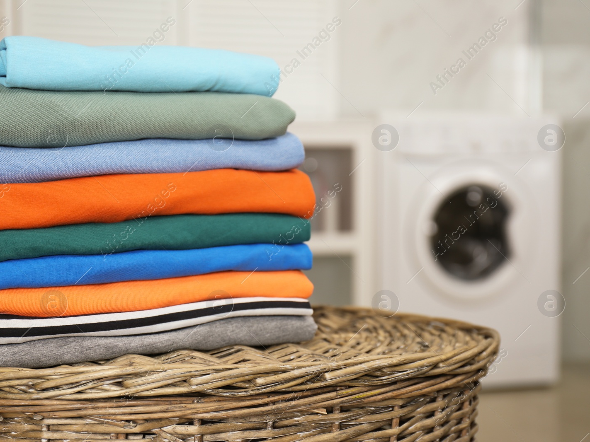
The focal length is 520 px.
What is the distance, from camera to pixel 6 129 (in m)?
0.49

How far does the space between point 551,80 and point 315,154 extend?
3.89ft

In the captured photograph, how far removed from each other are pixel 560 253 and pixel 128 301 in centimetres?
220

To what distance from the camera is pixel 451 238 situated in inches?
73.4

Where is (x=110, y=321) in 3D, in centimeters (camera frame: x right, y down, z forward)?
(-18, 10, 52)

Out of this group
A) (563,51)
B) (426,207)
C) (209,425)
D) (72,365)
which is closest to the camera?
(209,425)

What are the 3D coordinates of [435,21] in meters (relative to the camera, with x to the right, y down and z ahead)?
(0.66, -0.94, 2.46)

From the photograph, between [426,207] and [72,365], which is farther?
[426,207]

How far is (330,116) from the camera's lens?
222 cm

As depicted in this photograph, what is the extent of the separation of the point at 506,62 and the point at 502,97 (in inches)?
6.7

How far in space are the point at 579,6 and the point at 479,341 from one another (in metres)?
2.07

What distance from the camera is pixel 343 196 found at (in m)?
2.03

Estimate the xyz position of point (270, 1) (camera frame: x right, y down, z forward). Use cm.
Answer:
(-10, -91, 218)

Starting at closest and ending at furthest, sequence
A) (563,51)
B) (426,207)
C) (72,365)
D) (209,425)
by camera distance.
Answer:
(209,425)
(72,365)
(426,207)
(563,51)

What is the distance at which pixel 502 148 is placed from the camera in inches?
74.6

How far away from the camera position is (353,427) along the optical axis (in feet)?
1.45

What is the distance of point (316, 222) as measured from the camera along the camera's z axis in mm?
2056

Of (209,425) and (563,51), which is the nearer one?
(209,425)

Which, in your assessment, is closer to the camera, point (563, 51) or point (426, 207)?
point (426, 207)

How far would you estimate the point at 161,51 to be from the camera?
577mm

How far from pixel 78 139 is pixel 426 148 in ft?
4.93

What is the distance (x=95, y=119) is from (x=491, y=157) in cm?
164

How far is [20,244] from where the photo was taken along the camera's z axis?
502mm
